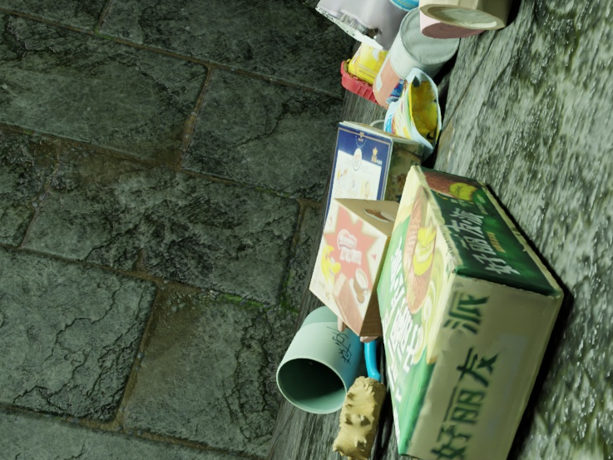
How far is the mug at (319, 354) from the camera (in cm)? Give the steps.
Edges: (336, 317), (291, 404)
Physical span across the line of sight ≈ 11.4 cm
Span in the image = √((336 - 291)² + (404 - 317)²) = 98 px
Focal length ≈ 760 px
Depth = focal length × physical span / span in the image = 760 × 11.4 / 98 = 88.4 cm
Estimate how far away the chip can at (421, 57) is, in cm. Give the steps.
Edges: (438, 38), (384, 108)
Physical span across the line of sight ≈ 11.2 cm
Span in the image = √((438 - 384)² + (108 - 38)²) = 88 px
Depth = focal length × physical span / span in the image = 760 × 11.2 / 88 = 96.7 cm
